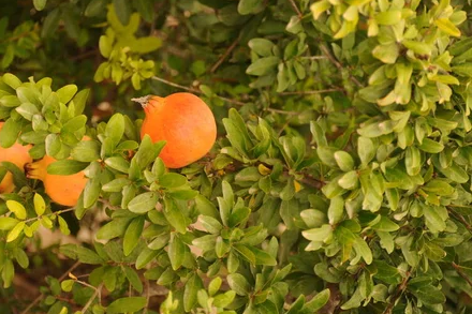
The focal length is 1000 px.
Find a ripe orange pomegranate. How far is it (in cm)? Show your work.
Pixel: (179, 126)
Endpoints: (149, 96), (205, 154)
Apparent size = √((205 - 149)² + (154 - 96)²) = 81 px
True size ≈ 7.2 cm
Depth = focal length × true size / apparent size = 1000 × 7.2 / 81 = 88.9 cm
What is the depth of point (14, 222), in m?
0.85
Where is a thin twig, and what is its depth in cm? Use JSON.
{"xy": [320, 42], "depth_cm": 102.4}
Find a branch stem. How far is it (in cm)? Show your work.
Pixel: (195, 90)
Endpoints: (151, 78), (245, 104)
Apparent size = √((245 - 151)² + (104 - 78)²) = 98 px
True size ≈ 10.2 cm
Depth = focal length × true size / apparent size = 1000 × 10.2 / 98 = 104.1 cm
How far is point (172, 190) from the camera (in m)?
0.82
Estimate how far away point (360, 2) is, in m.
0.76
